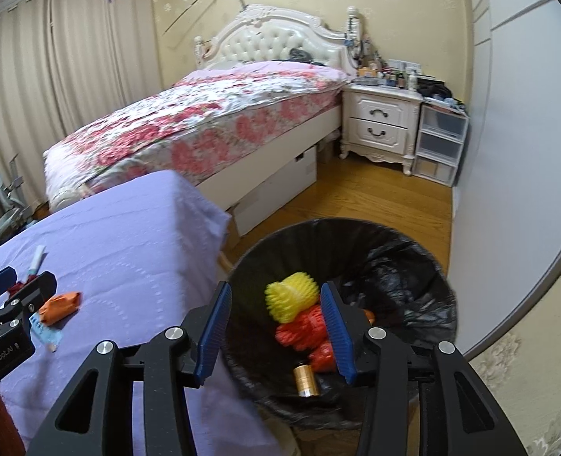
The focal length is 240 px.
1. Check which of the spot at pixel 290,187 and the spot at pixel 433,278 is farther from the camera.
The spot at pixel 290,187
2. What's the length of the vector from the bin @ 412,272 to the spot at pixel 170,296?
28.7 cm
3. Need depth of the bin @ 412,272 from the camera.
28.4 cm
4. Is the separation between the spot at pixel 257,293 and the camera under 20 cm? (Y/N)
N
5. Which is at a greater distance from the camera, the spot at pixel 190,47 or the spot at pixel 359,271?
The spot at pixel 190,47
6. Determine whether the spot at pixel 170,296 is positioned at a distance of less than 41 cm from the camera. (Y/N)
Y
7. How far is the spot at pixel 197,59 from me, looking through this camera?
220.6 cm
